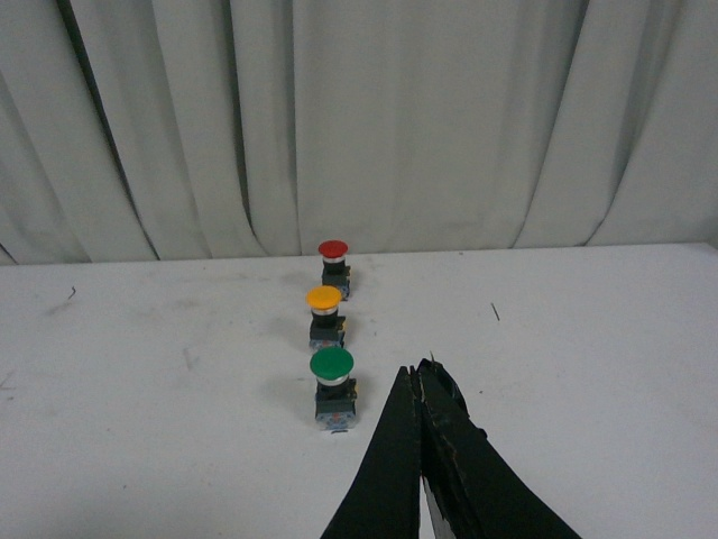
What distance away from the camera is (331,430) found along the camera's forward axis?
0.419 metres

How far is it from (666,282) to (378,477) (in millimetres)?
696

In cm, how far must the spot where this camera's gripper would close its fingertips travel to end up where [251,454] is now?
34.6

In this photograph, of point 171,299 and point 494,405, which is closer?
point 494,405

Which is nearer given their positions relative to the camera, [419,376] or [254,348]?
[419,376]

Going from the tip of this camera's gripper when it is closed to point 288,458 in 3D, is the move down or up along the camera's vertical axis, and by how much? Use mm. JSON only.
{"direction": "down", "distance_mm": 140}

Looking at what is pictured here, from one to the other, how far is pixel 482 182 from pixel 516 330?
0.715 ft

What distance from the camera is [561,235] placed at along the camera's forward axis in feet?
2.259

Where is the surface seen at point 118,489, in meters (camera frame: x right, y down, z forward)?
(-0.205, 0.181, 0.375)

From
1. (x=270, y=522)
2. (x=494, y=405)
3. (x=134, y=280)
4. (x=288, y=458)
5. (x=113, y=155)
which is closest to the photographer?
(x=270, y=522)

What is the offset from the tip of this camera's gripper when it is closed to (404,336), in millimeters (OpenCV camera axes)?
(45, 51, 434)

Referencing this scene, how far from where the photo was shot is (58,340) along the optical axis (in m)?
0.546

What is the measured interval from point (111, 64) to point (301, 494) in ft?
1.714

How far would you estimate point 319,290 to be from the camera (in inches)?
19.33

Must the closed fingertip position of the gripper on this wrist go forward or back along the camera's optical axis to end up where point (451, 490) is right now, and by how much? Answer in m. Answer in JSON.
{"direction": "back", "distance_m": 0.031}

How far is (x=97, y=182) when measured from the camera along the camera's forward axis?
61.6cm

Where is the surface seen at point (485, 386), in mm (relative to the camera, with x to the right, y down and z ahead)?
(130, 116, 462)

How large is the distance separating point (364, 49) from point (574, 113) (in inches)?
10.93

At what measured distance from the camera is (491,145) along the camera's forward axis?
0.595m

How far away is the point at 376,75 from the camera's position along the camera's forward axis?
1.772ft

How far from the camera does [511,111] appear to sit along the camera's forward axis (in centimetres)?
57.3

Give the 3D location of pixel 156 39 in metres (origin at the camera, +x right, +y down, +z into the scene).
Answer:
(-0.239, -0.276, 0.520)

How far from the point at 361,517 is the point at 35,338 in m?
0.639

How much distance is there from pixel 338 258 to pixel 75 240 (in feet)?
1.419

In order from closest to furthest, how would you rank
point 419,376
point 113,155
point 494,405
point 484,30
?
point 419,376, point 494,405, point 484,30, point 113,155

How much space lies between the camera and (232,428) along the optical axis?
1.399 feet
